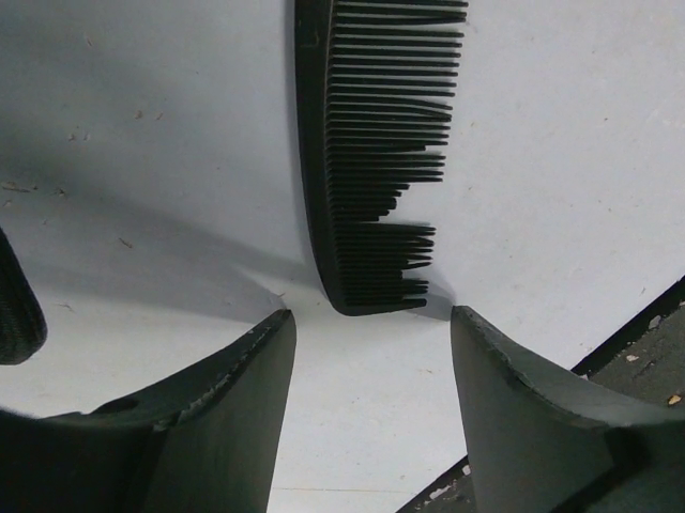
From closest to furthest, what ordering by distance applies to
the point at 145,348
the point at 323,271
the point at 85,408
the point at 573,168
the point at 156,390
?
1. the point at 156,390
2. the point at 573,168
3. the point at 323,271
4. the point at 145,348
5. the point at 85,408

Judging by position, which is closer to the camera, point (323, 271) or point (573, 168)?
point (573, 168)

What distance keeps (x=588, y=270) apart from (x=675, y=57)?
0.211 feet

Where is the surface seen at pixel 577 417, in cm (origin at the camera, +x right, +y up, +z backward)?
(3.0, -2.0, -5.6)

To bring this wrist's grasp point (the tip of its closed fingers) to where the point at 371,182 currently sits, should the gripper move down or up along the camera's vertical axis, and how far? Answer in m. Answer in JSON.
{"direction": "up", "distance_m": 0.039}

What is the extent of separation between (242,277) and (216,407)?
0.071 meters

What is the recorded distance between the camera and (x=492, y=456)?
0.089 meters

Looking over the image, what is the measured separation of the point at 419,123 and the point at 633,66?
5.1 centimetres

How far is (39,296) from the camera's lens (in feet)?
0.490

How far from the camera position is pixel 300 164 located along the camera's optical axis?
11.8 centimetres

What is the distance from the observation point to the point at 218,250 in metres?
0.137

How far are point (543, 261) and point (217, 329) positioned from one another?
0.108 m

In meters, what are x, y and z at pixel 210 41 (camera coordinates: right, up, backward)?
(-0.028, 0.046, -0.101)

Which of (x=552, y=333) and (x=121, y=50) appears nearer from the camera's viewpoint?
(x=121, y=50)

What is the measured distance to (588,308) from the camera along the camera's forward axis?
14.9cm

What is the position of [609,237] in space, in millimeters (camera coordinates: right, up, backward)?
(80, 6, -131)

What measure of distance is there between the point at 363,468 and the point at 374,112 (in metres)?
0.173

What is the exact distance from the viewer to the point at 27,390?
0.181m

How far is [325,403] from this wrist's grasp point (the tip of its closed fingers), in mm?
55

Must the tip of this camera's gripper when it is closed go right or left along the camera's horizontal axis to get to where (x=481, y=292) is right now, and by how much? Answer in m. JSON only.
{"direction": "right", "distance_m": 0.035}

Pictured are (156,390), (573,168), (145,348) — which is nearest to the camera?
(156,390)

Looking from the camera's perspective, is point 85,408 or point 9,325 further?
point 85,408

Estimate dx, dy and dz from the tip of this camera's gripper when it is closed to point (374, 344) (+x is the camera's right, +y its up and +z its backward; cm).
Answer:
(0.2, -1.2, -1.3)

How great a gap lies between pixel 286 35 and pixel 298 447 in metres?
0.170

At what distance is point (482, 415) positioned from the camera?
9.9 cm

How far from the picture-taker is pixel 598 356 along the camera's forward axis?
0.164 meters

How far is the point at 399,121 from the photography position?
110mm
